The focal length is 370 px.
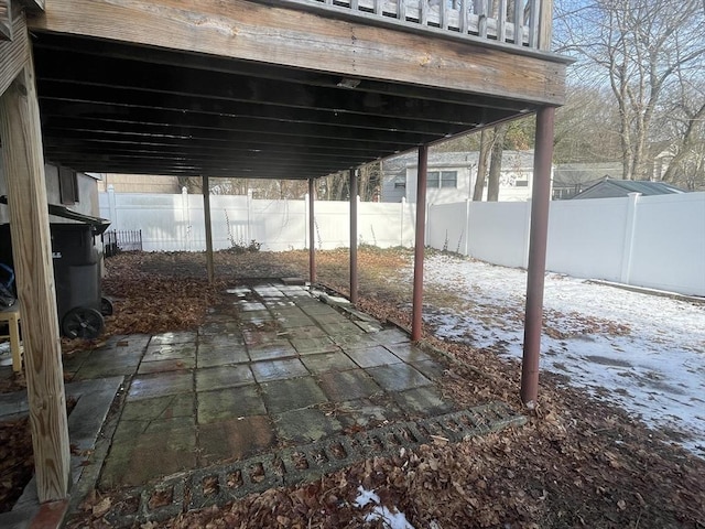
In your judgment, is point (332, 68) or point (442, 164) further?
point (442, 164)

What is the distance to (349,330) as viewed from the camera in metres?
4.45

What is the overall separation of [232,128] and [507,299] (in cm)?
550

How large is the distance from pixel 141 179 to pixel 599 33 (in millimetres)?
25307

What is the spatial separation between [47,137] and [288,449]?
405 cm

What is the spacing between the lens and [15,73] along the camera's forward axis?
1.36m

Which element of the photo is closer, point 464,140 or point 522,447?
point 522,447

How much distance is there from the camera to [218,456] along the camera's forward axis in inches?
80.8

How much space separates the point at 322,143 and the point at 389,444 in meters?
3.22

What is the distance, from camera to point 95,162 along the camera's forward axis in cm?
550

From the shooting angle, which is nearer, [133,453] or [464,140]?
[133,453]

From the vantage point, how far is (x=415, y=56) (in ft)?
6.69

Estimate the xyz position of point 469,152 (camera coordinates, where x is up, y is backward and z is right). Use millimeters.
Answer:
(6493, -21297, 6812)

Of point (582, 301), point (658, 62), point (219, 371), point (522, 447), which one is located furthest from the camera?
point (658, 62)

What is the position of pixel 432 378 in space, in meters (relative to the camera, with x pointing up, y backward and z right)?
(-0.97, -3.13, 0.68)

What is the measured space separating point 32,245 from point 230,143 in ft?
9.86

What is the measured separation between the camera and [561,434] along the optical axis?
243cm

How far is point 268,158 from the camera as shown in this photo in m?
5.16

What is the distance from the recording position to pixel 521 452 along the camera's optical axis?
2.23m

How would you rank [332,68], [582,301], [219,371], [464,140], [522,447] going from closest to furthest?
[332,68] < [522,447] < [219,371] < [582,301] < [464,140]

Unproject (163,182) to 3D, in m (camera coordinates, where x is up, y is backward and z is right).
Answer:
(5.58, -24.94, -12.85)

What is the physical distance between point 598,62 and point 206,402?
51.4ft

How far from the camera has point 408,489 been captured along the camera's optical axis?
6.11ft
